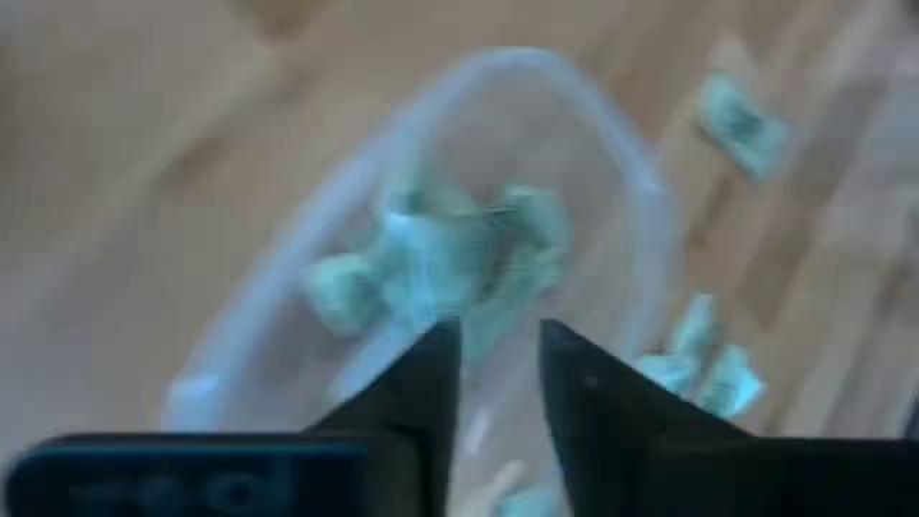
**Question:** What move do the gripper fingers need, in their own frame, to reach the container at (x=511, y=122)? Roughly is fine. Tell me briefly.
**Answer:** 1 centimetre right, 5 centimetres up and 9 centimetres forward to reach the container at (x=511, y=122).

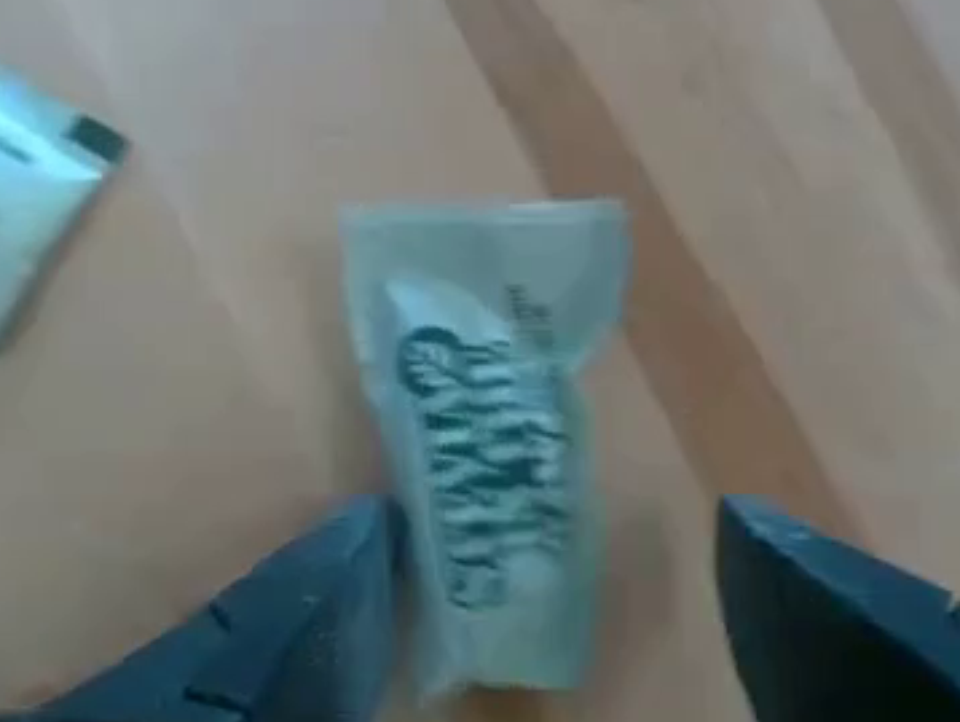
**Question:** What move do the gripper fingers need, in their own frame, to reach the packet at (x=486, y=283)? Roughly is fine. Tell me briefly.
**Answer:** 1 centimetre left, 3 centimetres up and 1 centimetre forward to reach the packet at (x=486, y=283).

